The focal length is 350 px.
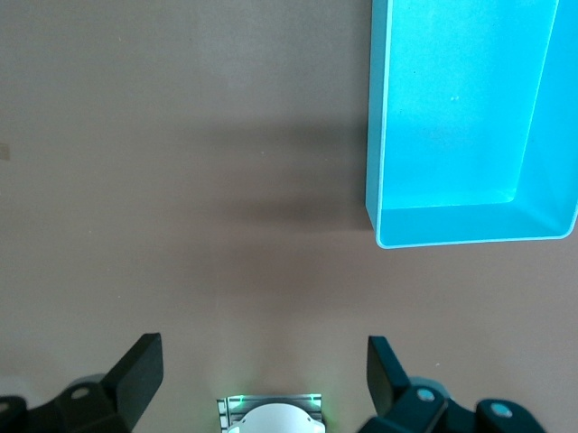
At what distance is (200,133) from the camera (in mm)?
461

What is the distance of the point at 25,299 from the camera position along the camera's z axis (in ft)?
1.83

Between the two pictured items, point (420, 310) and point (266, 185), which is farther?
point (420, 310)

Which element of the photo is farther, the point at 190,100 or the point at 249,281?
the point at 249,281

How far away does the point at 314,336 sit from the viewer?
1.964ft

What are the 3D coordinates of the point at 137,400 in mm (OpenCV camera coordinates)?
(-56, 67, 126)

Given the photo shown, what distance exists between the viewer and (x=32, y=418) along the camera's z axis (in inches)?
4.01

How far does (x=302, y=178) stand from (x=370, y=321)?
10.95 inches

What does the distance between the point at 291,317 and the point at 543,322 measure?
438 millimetres

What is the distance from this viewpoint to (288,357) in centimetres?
61.6

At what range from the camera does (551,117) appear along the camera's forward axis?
1.419 feet

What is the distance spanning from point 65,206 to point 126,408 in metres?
0.47

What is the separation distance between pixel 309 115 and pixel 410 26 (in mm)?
160

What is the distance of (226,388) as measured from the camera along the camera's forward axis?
641mm

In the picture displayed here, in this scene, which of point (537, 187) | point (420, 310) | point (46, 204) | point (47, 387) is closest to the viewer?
point (537, 187)

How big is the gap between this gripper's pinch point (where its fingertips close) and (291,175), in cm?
34.5

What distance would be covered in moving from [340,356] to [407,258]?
0.22 metres

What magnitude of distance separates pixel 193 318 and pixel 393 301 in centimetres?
33.1

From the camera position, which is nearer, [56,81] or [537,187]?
[56,81]

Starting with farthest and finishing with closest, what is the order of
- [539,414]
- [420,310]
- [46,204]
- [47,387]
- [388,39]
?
[539,414] → [47,387] → [420,310] → [46,204] → [388,39]

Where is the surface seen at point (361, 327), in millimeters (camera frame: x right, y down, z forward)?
(120, 188, 594)

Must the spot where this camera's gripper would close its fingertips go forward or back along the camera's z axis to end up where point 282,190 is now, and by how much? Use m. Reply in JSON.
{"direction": "forward", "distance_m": 0.332}

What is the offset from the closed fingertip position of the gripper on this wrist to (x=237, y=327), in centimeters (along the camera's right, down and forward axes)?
(-7.9, 12.6, 42.4)

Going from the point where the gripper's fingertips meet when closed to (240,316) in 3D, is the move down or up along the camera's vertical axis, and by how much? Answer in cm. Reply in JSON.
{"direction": "down", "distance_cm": 10.3}

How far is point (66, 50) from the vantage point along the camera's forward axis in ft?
1.38

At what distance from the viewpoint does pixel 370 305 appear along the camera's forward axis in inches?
22.68

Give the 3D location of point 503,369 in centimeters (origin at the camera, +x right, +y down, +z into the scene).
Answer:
(39.3, 28.1, 64.1)
